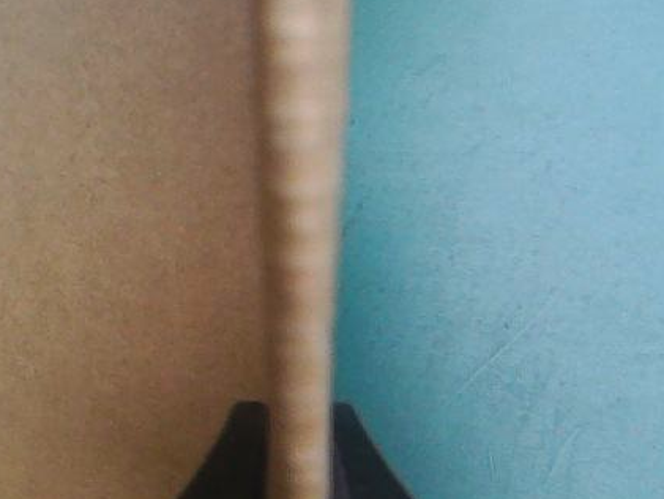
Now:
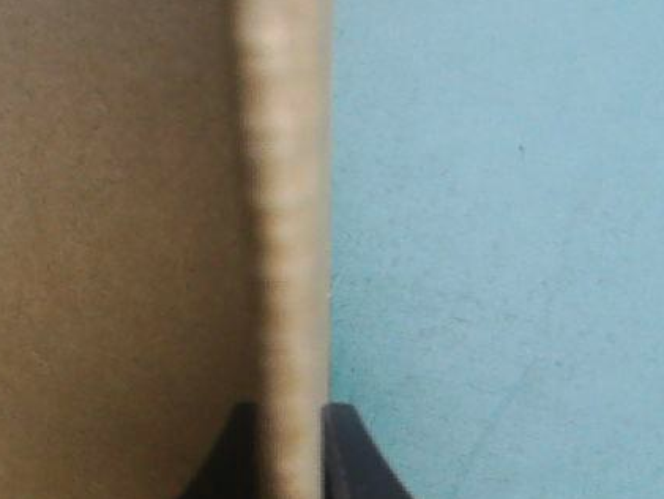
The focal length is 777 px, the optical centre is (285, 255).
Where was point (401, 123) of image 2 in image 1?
[630, 147]
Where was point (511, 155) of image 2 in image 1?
out of view
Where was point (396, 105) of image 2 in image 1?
[627, 128]
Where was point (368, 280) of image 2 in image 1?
[581, 297]
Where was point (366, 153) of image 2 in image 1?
[591, 173]
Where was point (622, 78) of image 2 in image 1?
out of view
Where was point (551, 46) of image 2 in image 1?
out of view
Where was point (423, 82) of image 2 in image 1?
[657, 108]
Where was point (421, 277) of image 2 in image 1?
[638, 300]
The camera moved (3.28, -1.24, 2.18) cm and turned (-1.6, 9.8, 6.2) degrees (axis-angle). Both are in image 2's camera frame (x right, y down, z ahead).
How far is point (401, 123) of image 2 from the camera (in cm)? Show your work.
Same point in image 1: (630, 147)
Lens distortion: small
Without the rotation = (630, 147) rotated by (1.6, -9.8, -6.2) degrees = (468, 104)
Shift in x = 468 - 401 = 67 px
Pixels from centre = 468 - 285 = 183 px
Depth = (focal length * move right - pixels from centre * move ahead) / shift = (777 * 3.28 - 183 * 2.18) / 67 = (2548.56 - 398.94) / 67 = 2149.62 / 67 = 32.1 cm
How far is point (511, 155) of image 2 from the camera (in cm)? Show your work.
Same point in image 1: out of view, so can't triangulate
Depth by eye: about 32.7 cm
